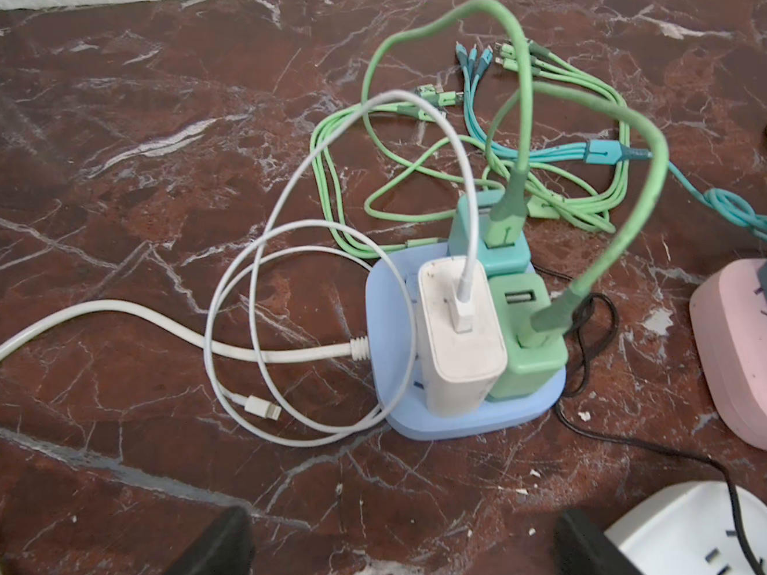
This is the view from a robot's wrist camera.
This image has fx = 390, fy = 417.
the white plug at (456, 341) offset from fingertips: Right: 0.02 m, up: 0.02 m, forward: 0.06 m.
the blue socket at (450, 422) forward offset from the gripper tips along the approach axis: 0.08 m.
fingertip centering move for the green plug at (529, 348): Right: 0.05 m, up: 0.01 m.
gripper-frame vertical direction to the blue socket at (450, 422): Down.
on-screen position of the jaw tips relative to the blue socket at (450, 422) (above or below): Below.
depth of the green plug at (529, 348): 0.15 m.
